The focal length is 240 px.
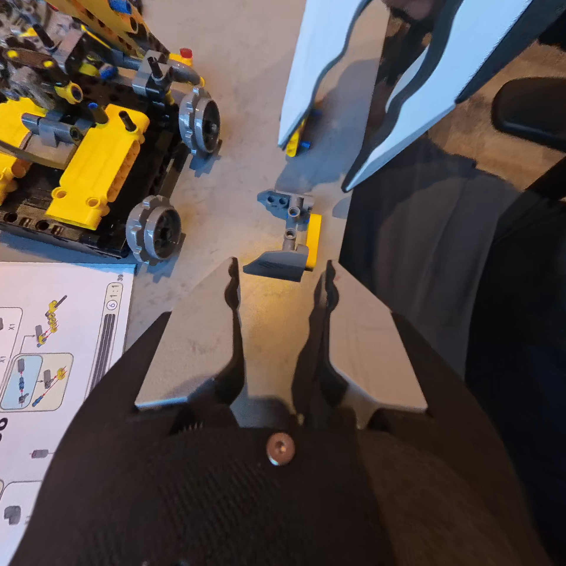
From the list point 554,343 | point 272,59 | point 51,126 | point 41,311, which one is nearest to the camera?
point 51,126

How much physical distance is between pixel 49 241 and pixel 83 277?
0.083 ft

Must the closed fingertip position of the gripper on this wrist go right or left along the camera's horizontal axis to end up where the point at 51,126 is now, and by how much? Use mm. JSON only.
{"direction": "left", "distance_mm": 116}

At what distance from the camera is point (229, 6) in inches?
8.49

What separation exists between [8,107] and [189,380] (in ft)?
0.59

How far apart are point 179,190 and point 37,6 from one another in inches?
7.84

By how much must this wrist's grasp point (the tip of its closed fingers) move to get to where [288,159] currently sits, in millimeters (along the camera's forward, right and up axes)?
(30, 4, 80)

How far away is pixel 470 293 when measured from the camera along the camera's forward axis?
25.2 cm

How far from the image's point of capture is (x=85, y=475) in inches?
1.93

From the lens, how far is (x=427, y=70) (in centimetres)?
11.2

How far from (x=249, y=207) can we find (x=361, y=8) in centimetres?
10.9

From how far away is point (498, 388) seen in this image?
0.21 metres

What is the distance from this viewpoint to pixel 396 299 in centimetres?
26.9

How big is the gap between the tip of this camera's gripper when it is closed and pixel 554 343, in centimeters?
21.3

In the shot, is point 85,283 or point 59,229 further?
point 85,283

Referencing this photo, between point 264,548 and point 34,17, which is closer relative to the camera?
point 264,548

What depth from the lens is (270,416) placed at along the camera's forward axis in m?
0.14

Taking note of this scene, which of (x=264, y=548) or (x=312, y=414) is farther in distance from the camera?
(x=312, y=414)

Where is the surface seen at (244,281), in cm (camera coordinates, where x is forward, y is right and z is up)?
(15.6, -2.5, 0.1)

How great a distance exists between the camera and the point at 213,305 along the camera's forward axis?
9.5 centimetres

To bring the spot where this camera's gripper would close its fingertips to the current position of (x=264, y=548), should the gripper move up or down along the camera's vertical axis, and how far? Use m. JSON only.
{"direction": "down", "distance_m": 0.058}

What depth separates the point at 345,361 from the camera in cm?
7.3

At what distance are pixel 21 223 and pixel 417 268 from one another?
32.3cm

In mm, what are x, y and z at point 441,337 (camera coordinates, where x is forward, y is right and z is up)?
(247, 164, -57)

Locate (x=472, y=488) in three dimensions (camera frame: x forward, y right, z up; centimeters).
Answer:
(4.7, 3.8, -4.1)

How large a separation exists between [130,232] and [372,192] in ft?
0.91

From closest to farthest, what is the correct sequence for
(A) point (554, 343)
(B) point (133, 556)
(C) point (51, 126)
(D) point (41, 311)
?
(B) point (133, 556) → (C) point (51, 126) → (D) point (41, 311) → (A) point (554, 343)
